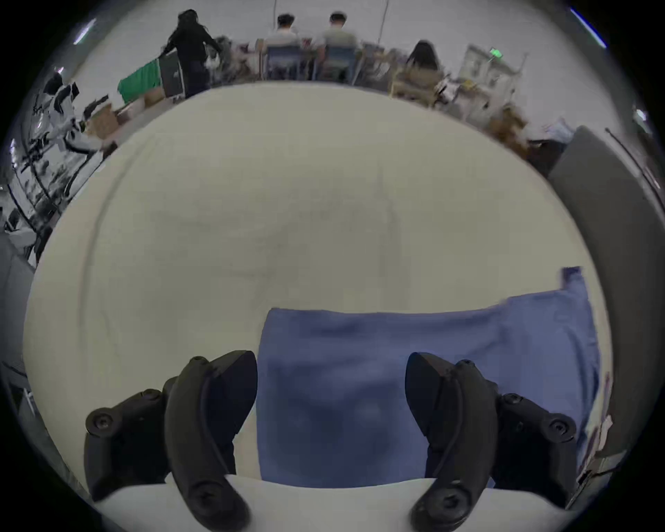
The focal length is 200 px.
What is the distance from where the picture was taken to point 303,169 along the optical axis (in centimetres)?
23.2

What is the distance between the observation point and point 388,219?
203mm

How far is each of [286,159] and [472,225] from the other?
0.273 meters

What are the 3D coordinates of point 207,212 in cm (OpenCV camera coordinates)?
(-13.7, -5.9, 18.2)

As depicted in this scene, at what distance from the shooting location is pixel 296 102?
40.2 cm

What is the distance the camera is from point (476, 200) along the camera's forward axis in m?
0.260

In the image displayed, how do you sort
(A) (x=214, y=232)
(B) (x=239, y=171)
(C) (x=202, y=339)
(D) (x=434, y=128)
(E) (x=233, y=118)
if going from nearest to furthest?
(C) (x=202, y=339) → (A) (x=214, y=232) → (B) (x=239, y=171) → (E) (x=233, y=118) → (D) (x=434, y=128)

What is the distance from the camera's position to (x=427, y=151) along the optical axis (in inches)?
12.64

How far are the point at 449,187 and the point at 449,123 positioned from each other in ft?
1.854

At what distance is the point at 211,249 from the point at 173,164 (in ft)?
0.747

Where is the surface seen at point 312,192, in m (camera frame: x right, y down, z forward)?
(-0.022, -0.084, 0.211)

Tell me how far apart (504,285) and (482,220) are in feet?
0.355

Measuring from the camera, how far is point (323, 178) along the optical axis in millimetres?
226

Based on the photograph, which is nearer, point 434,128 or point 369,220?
point 369,220

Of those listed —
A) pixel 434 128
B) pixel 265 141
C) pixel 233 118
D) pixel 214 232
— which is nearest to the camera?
pixel 214 232

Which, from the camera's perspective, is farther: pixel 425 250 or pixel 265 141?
pixel 265 141

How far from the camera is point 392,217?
0.205 m

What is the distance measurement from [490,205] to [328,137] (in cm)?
30.8

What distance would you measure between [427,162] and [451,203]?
11.0cm

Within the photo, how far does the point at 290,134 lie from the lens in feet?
0.936

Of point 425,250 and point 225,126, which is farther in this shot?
point 225,126

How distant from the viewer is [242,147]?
254mm

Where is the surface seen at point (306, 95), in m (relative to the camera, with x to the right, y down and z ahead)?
(-0.081, -0.525, 0.450)
